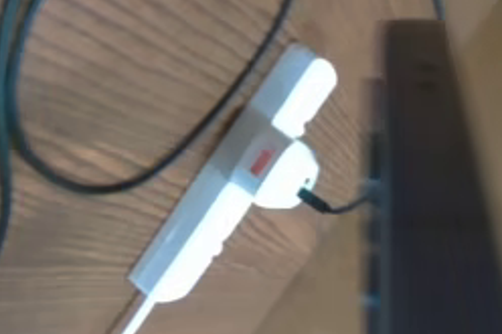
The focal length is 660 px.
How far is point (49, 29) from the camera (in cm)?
27.0
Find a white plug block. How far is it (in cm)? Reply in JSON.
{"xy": [260, 169], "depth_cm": 42.6}
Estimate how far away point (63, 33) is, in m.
0.28
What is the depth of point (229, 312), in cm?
70.1
